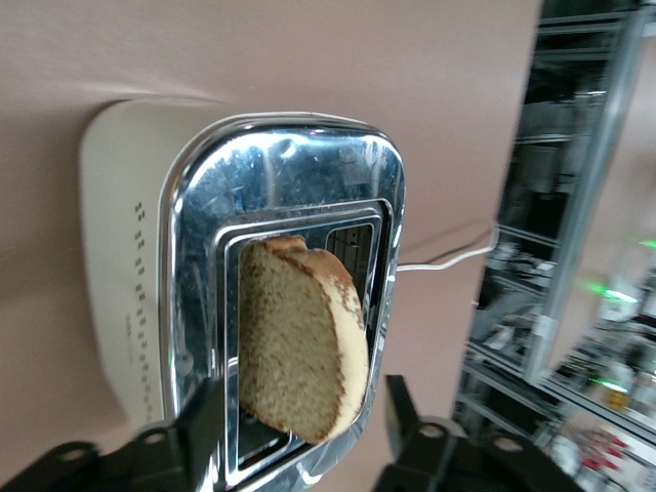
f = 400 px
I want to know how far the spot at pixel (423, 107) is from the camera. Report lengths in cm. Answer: The camera is 50.9cm from the spot at pixel (423, 107).
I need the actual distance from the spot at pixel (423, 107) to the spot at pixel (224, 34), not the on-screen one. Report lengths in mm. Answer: I'd say 282mm.
